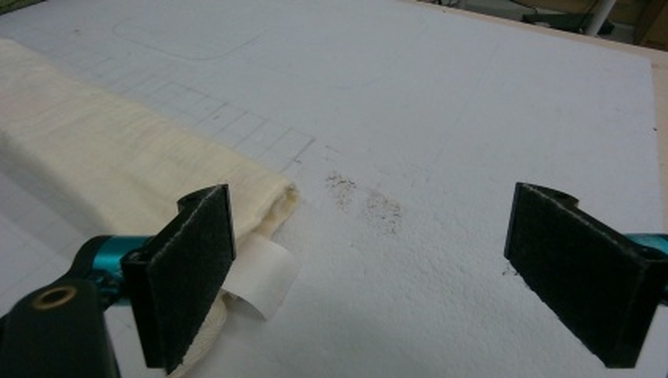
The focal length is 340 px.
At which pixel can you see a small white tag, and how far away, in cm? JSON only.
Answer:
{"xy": [260, 284], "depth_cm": 15.4}

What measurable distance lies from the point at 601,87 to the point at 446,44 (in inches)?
5.12

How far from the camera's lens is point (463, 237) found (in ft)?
0.569

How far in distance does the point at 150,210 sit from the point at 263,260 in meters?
0.060

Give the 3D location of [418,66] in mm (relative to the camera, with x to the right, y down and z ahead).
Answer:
(72, -103, 291)

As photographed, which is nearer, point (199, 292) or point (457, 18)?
point (199, 292)

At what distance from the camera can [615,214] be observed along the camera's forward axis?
0.602 ft

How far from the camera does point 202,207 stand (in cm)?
8.5

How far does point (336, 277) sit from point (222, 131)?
0.431ft

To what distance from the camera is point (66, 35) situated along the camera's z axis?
33.1cm

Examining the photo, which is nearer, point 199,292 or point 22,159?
point 199,292

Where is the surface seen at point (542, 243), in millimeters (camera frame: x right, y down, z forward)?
(52, 14, 85)

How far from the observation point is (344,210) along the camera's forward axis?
184 millimetres

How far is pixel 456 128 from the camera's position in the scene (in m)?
0.234

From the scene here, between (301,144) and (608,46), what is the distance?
1.050ft

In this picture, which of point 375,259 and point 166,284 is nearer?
point 166,284

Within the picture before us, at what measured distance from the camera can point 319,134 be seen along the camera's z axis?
8.97 inches

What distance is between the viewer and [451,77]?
0.279m
